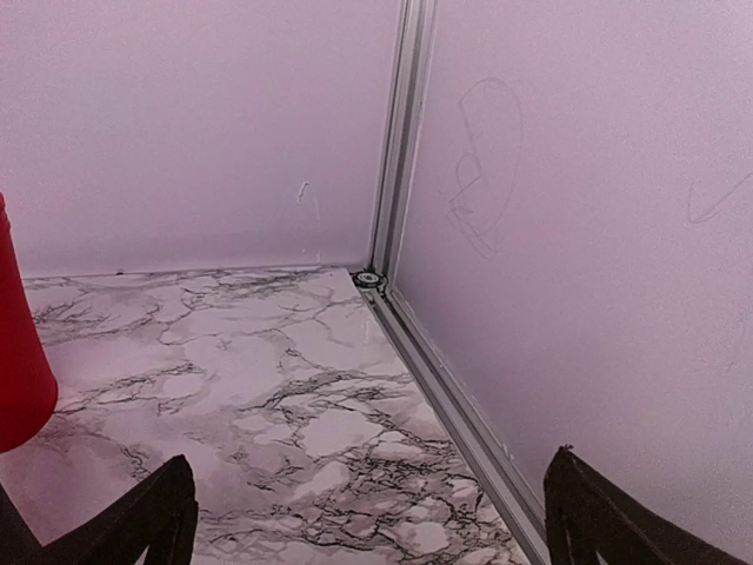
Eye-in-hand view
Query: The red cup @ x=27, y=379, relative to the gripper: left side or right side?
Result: left
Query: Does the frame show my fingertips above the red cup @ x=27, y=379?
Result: no
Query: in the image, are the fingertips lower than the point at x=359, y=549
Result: no
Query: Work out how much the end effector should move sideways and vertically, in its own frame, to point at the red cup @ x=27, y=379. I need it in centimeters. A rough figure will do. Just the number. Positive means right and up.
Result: -23, -6
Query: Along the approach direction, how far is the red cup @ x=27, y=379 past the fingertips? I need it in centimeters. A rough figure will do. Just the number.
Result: 9
